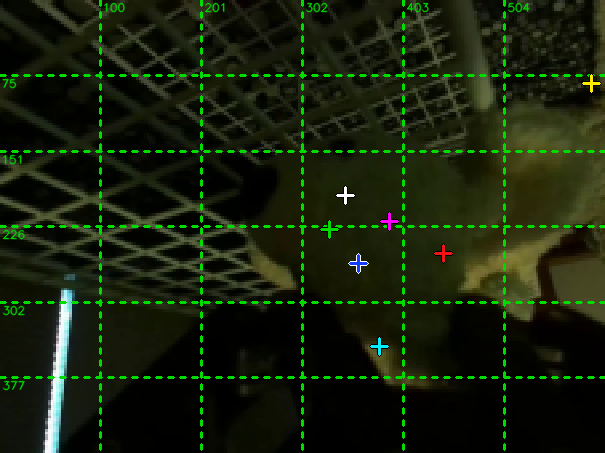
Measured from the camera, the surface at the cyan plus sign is 12.6 cm away.
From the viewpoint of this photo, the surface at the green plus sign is 13.0 cm away.
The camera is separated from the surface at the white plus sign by 13.0 cm.
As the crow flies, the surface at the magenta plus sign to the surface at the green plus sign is 1.7 cm.
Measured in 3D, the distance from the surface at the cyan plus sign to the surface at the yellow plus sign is 66.9 cm.
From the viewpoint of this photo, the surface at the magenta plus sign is 12.8 cm away.
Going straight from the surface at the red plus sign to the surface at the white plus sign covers 3.2 cm.
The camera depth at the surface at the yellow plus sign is 64.1 cm.
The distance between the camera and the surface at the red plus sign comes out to 13.0 cm.
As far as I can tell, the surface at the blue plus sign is 12.8 cm from the camera.
